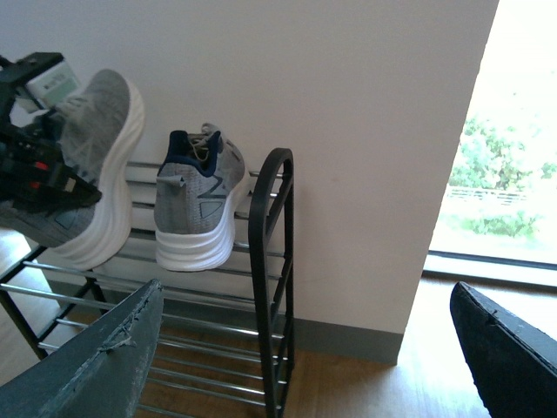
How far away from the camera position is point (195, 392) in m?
0.791

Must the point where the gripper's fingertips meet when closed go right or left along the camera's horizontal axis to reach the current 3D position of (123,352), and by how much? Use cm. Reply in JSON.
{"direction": "left", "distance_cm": 4.2}

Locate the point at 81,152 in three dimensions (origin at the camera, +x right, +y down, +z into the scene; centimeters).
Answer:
(-19.1, -5.8, 33.2)

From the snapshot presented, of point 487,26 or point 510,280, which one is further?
point 510,280

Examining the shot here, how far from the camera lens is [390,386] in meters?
0.781

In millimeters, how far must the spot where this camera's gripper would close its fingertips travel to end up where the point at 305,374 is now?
797

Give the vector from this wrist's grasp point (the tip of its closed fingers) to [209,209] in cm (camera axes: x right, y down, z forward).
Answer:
(-8.1, -2.6, 26.2)

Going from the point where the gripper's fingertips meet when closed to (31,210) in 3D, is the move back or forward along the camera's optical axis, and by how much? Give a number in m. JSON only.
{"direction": "forward", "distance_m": 0.200}

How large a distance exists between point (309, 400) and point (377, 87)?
653 millimetres

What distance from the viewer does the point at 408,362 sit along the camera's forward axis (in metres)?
0.828

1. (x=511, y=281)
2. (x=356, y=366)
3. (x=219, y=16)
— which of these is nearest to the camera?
(x=219, y=16)

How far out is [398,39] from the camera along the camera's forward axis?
0.460m

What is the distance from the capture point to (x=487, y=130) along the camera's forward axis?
3.089 feet

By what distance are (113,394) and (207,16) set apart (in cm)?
52.5

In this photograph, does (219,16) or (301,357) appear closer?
(219,16)

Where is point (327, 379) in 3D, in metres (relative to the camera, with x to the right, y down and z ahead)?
(0.113, 0.385, 0.799)

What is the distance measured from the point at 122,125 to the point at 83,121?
34mm

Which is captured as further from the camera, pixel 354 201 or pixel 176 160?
pixel 354 201

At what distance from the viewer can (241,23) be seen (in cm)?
48.4

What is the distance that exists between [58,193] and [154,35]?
13.01 inches

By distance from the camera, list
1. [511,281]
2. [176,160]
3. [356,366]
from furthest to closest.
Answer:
1. [511,281]
2. [356,366]
3. [176,160]

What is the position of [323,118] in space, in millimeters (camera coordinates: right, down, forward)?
(69, -146, 536)

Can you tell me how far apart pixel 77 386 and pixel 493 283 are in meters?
1.251

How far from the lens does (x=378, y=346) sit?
818 mm

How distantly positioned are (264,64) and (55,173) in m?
0.333

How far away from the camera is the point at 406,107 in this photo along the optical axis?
50.6cm

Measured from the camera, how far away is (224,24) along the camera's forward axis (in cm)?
48.8
